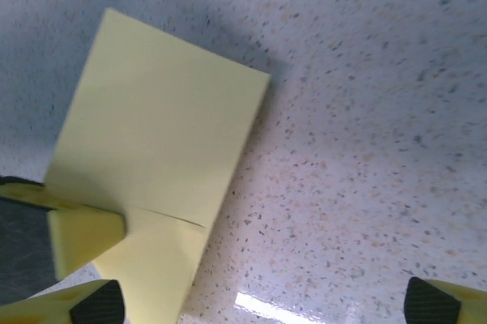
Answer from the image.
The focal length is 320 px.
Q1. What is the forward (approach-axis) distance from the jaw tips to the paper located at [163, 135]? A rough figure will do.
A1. Approximately 11 cm

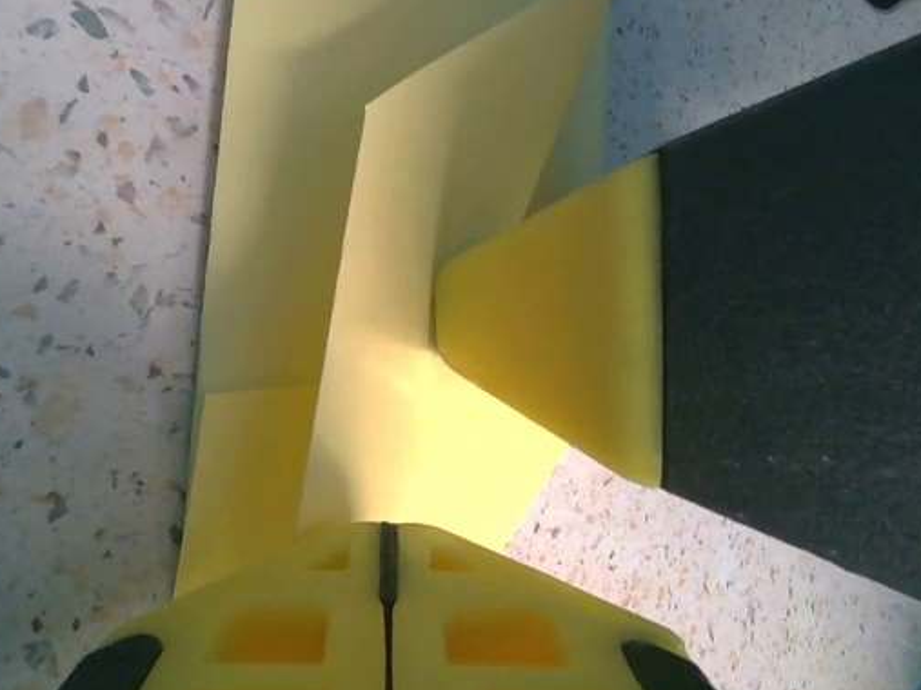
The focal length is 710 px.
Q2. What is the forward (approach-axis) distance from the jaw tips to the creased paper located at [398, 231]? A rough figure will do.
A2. Approximately 3 cm

